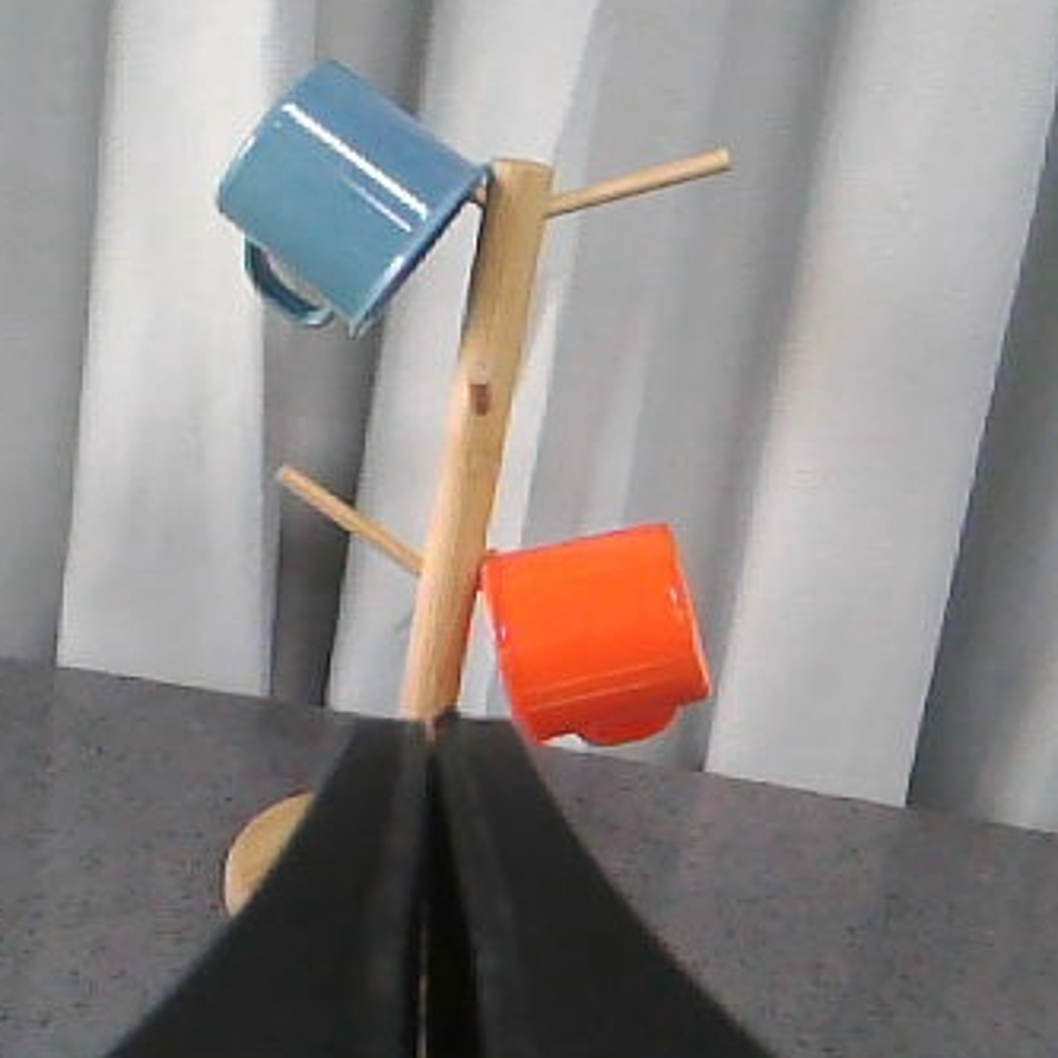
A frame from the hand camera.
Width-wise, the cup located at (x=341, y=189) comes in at 6.9 cm.
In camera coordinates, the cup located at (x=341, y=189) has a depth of 50.5 cm.
